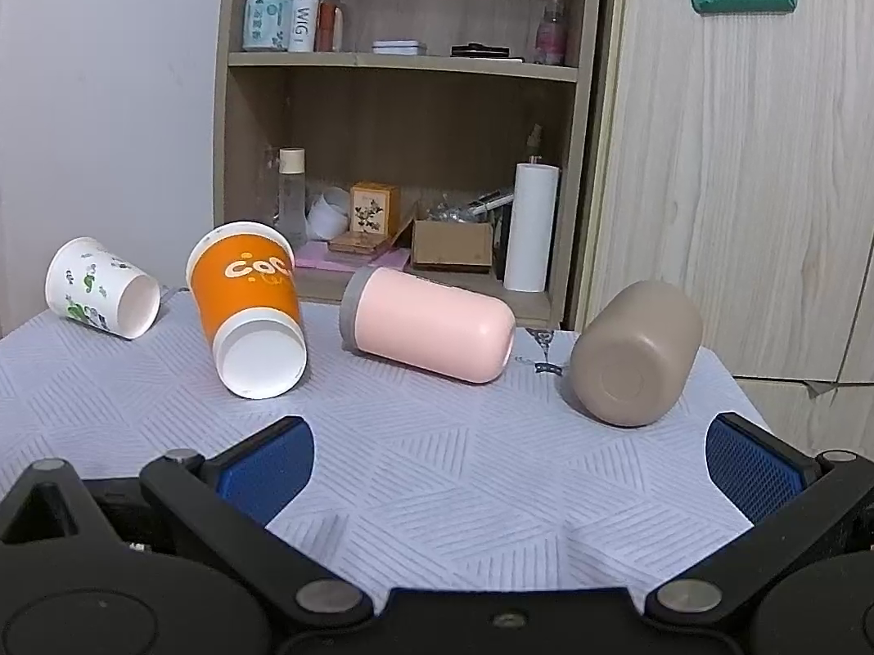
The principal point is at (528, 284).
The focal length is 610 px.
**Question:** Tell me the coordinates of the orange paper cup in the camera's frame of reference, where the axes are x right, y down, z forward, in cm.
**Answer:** (-18.3, -1.1, 38.5)

